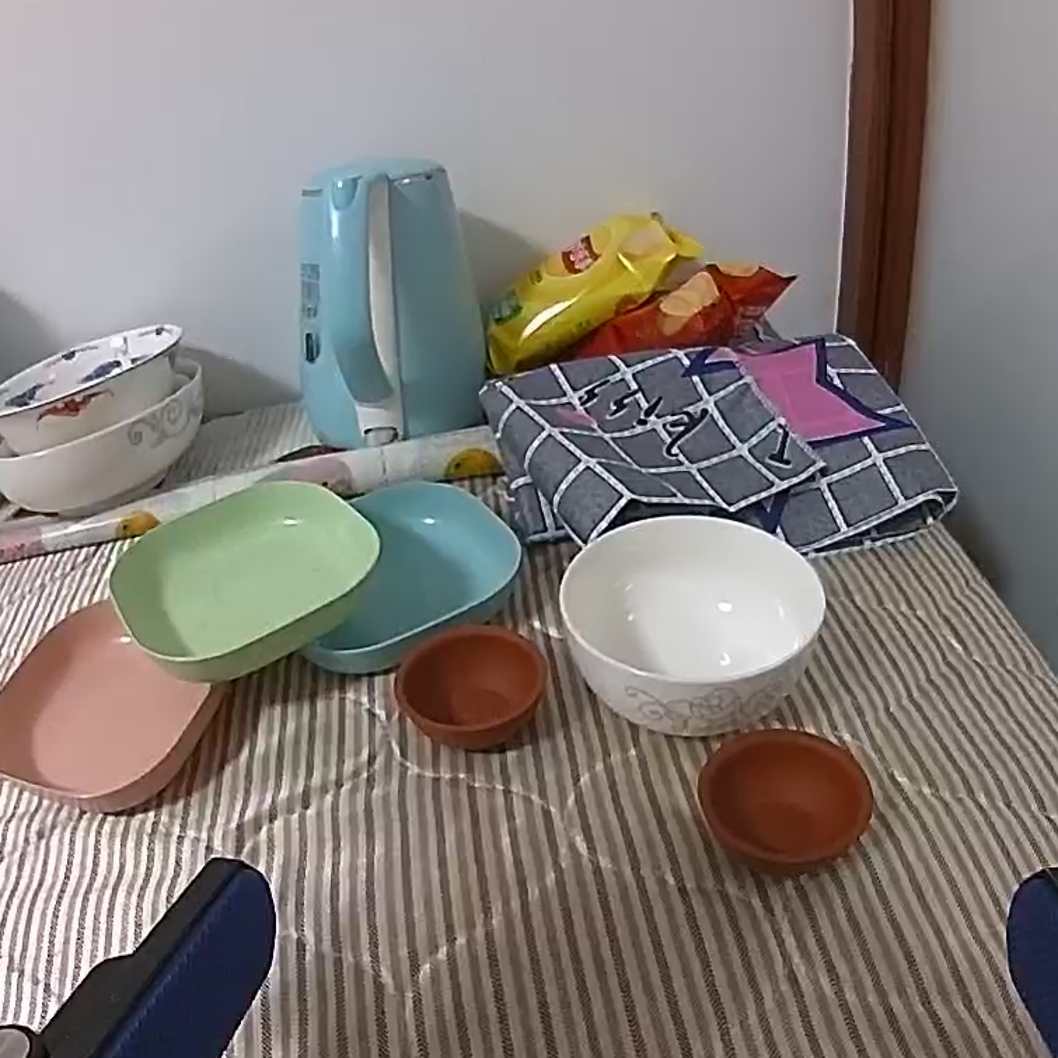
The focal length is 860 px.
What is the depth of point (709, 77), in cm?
62.8
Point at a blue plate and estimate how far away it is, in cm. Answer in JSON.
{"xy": [450, 555], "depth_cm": 50.3}
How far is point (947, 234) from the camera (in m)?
0.649
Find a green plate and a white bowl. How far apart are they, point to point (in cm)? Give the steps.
Green plate: at (231, 586), depth ≈ 44.4 cm
White bowl: at (691, 618), depth ≈ 43.7 cm
Difference in the image plane ≈ 25.5 cm
Depth difference = 44.4 − 43.7 = 0.7 cm
Total distance = √(difference in the image plane² + depth difference²) = √(25.5² + 0.7²) = 25.5 cm
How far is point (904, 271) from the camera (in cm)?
72.2
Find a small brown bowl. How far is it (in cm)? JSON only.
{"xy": [784, 802], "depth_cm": 36.0}
